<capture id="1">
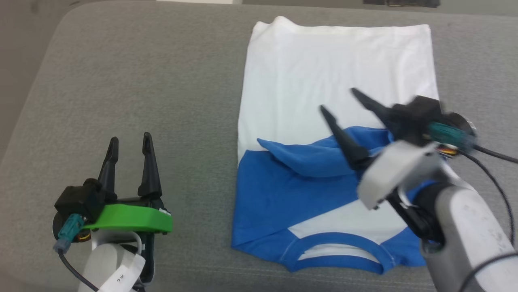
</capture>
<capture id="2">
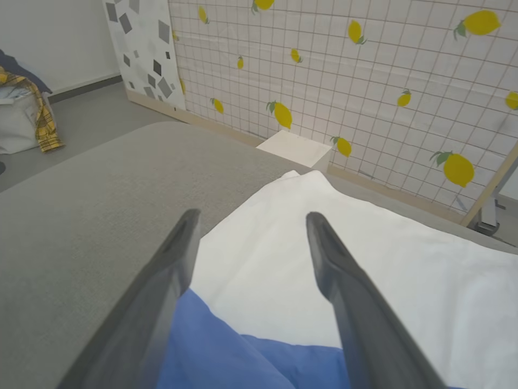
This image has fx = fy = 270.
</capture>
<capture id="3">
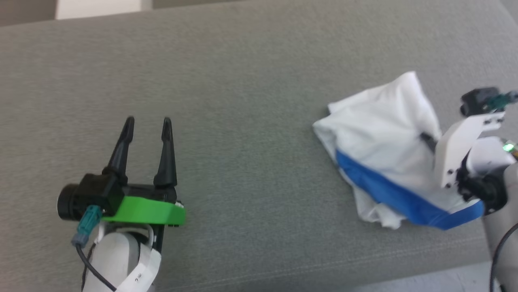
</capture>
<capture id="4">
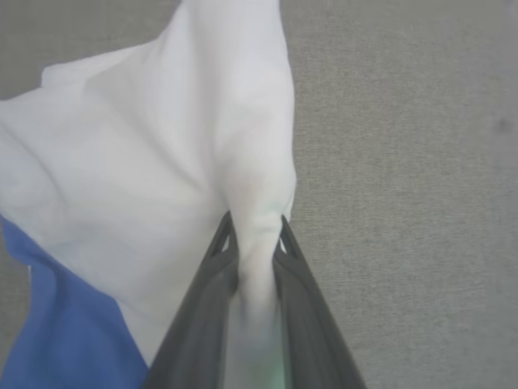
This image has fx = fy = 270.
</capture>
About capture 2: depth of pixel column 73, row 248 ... 33.1 centimetres
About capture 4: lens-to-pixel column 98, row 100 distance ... 14.6 centimetres
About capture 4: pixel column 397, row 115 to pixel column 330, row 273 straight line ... 12.0 centimetres
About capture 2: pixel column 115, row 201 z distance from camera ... 39.6 centimetres
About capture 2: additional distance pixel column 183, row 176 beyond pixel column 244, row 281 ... 15.6 centimetres
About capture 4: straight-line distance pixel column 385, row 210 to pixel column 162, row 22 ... 19.4 centimetres
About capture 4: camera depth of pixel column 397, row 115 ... 19.1 centimetres
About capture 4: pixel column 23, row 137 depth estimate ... 13.6 centimetres
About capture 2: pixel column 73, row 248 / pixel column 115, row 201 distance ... 9.0 centimetres
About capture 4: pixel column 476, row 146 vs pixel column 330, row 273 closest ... pixel column 330, row 273
